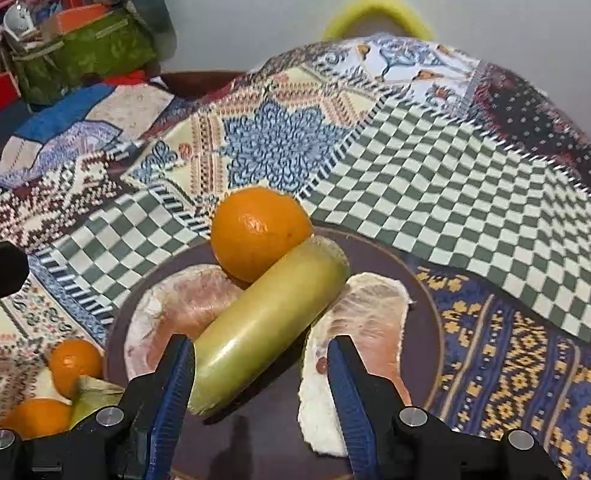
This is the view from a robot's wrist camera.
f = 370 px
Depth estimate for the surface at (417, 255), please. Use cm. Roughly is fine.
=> 26 centimeters
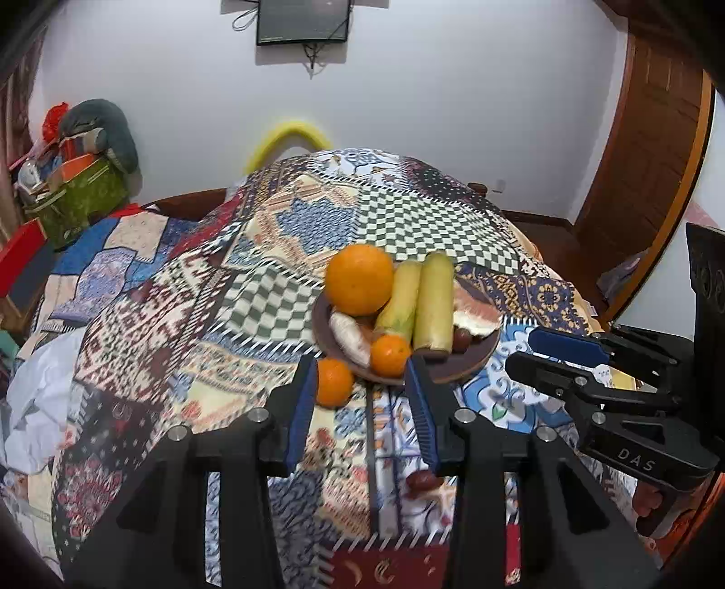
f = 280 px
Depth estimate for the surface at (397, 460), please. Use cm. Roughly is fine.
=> 18 centimeters
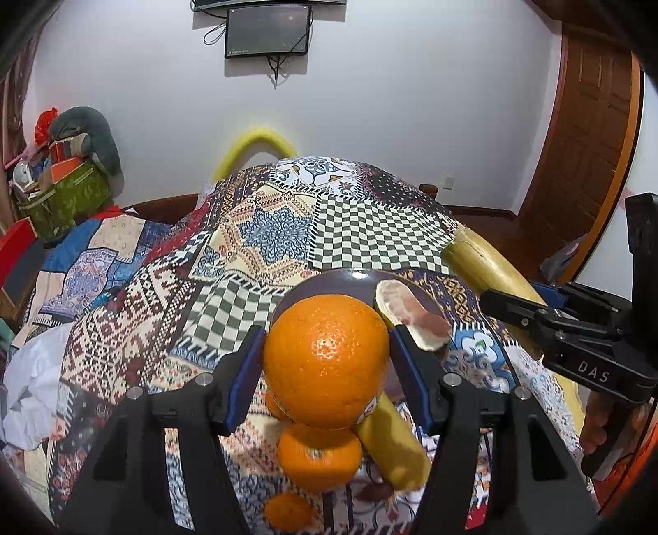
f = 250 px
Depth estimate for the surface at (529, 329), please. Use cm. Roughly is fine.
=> 11 centimeters
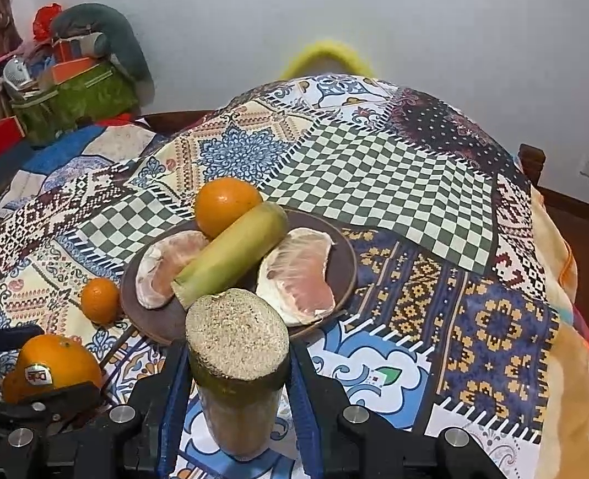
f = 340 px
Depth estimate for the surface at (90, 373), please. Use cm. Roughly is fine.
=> 18 centimeters
